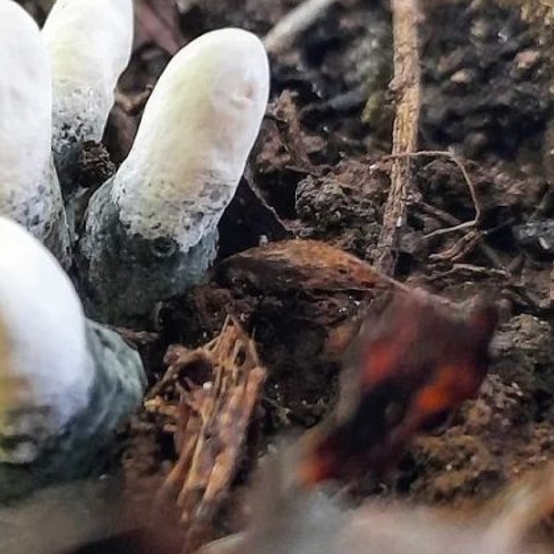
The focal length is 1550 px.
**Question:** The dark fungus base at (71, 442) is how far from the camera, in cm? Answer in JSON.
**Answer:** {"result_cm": 16.2}

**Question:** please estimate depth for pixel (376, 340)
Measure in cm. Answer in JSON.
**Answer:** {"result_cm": 15.5}

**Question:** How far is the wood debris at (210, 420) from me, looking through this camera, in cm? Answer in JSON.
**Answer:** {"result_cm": 16.4}

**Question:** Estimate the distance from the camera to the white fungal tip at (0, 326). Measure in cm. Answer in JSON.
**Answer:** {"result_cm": 14.5}

